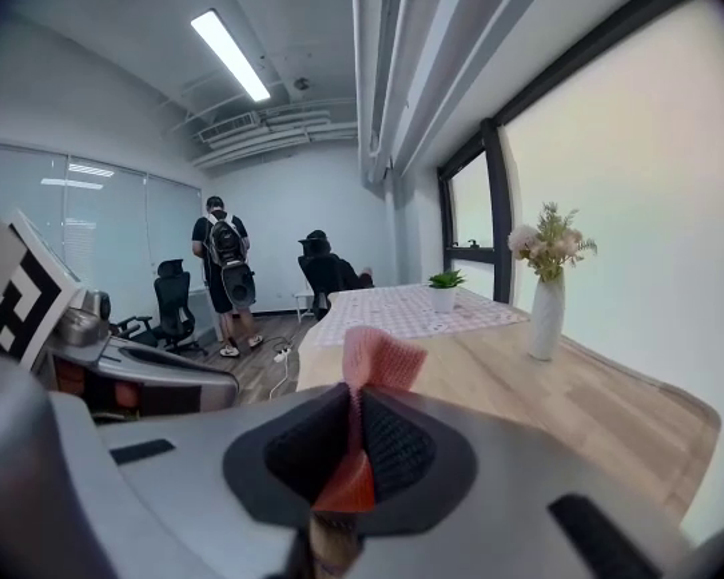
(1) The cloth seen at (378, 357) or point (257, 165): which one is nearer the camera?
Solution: the cloth seen at (378, 357)
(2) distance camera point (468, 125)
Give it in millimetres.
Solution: ~1037 mm
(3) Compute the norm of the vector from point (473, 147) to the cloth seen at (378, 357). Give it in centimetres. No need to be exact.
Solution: ~176 cm
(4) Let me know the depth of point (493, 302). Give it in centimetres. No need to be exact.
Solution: ~77 cm
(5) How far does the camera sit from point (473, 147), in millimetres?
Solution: ~1213 mm
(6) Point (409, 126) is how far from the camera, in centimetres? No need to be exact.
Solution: ~143 cm
